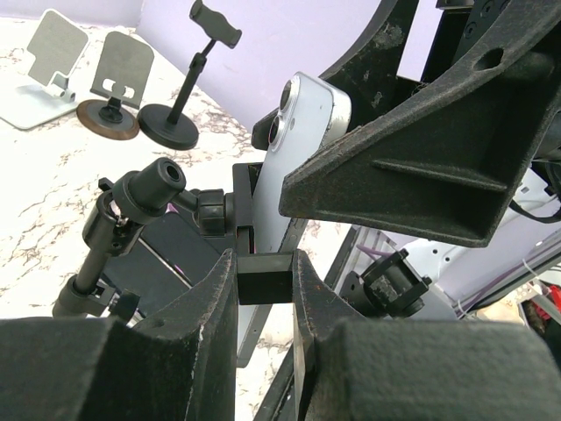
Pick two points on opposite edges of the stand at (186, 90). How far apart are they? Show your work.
Physical size ≈ 22.7 cm
Edge pixels: (159, 144), (224, 17)
Size in pixels = √((224 − 159)² + (144 − 17)²) = 143 px
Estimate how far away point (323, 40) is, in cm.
70.1
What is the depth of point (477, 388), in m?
0.03
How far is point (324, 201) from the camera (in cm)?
12.3
